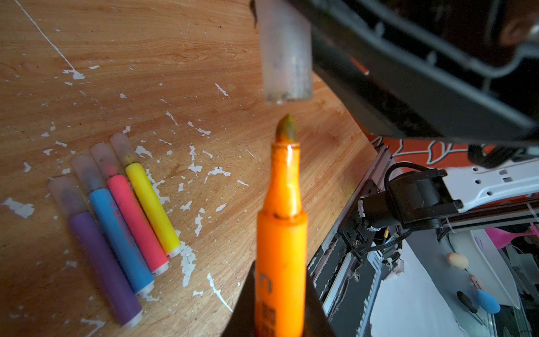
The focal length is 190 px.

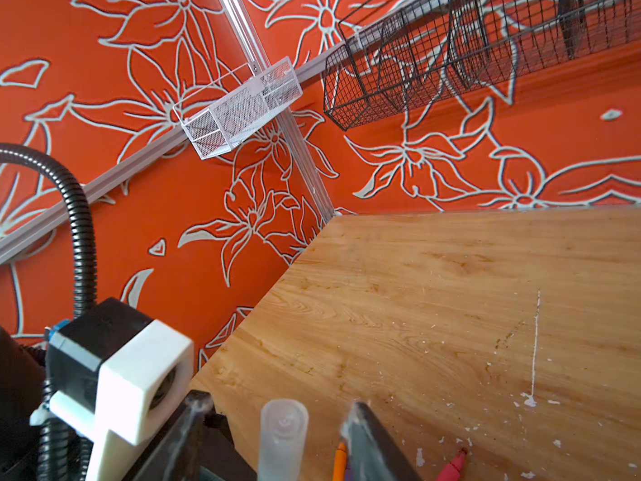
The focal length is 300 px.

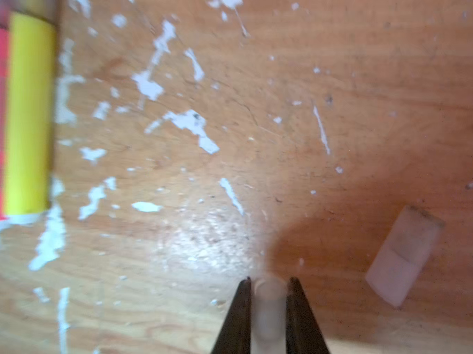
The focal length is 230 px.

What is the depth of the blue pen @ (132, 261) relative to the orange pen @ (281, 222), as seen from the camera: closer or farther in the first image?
farther
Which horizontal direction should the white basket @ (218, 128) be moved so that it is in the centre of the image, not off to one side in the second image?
right
